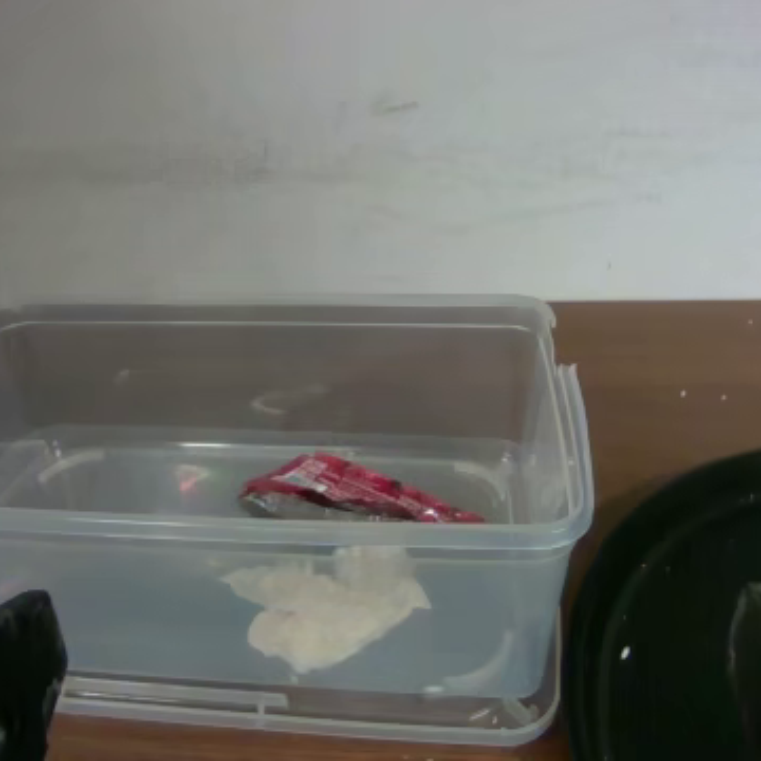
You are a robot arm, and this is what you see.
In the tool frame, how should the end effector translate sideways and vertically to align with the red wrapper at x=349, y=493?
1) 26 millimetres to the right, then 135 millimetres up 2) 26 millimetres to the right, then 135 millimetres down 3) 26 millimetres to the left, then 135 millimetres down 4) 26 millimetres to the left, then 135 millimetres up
3

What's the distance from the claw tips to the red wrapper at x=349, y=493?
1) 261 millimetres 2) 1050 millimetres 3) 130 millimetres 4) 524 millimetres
1

